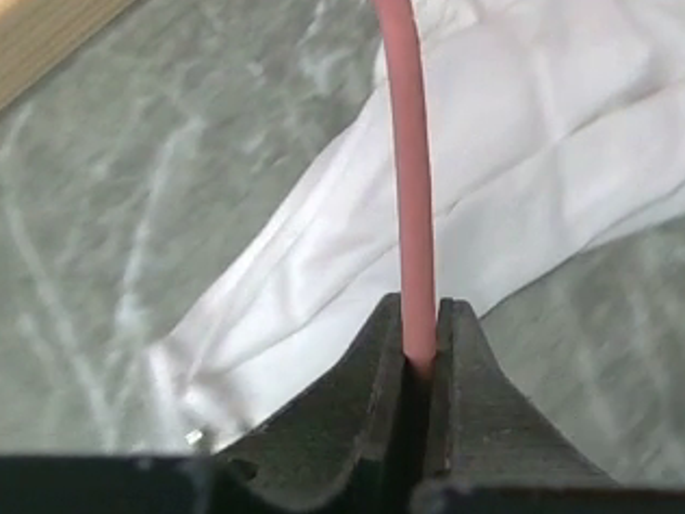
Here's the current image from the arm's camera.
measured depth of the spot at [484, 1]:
37 centimetres
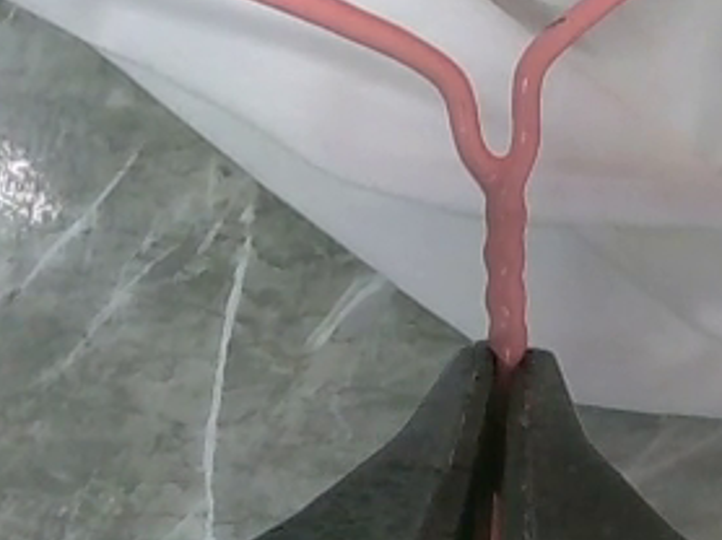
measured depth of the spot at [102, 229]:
20 centimetres
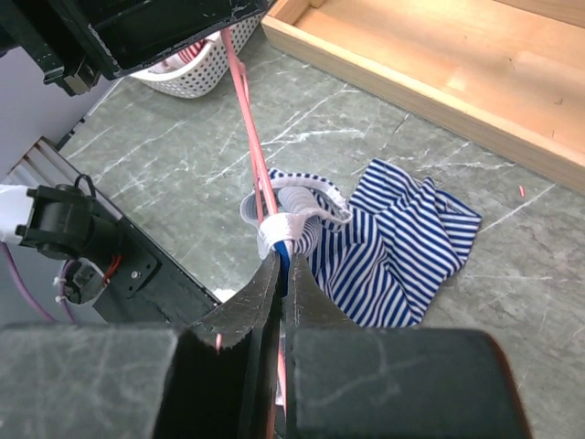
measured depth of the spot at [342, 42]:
58 centimetres
